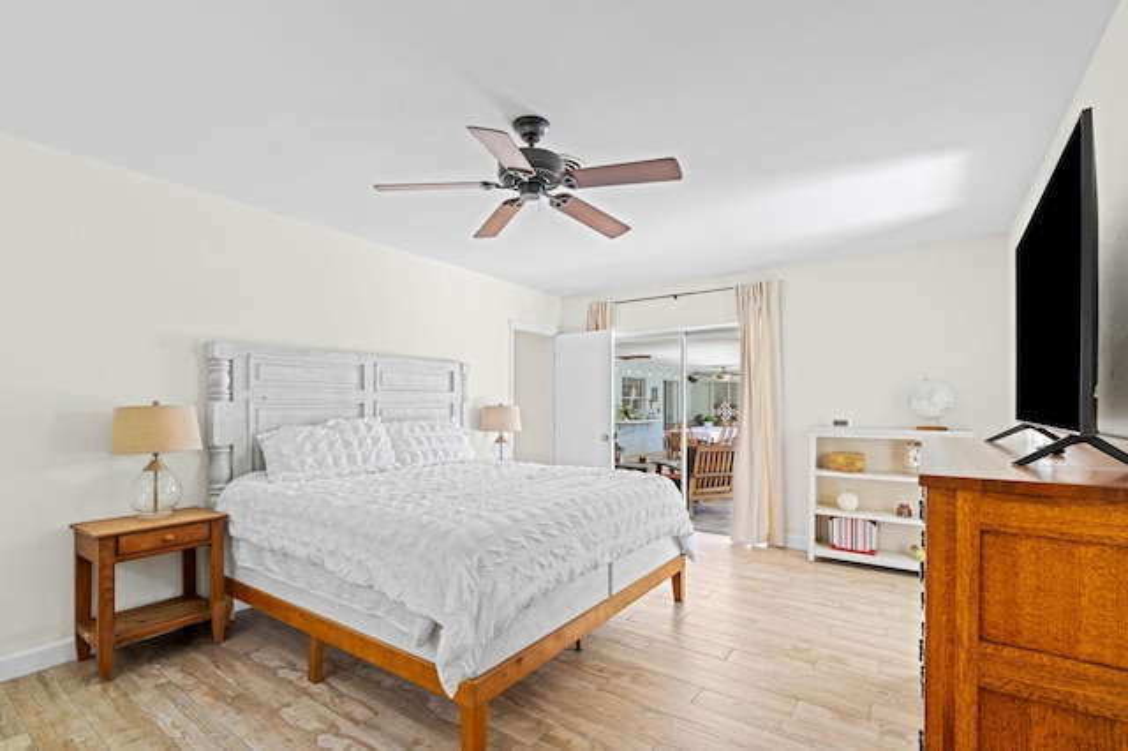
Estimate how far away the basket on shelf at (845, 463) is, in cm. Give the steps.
Edge pixels: (825, 461), (865, 462)
Actual size ≈ 32.8 cm
Size in the image = sqrt((865 - 825)^2 + (462 - 461)^2) = 40 px
Focal length ≈ 560 px
Distance = focal length * actual size / size in the image = 560 * 32.8 / 40 = 459.2 cm
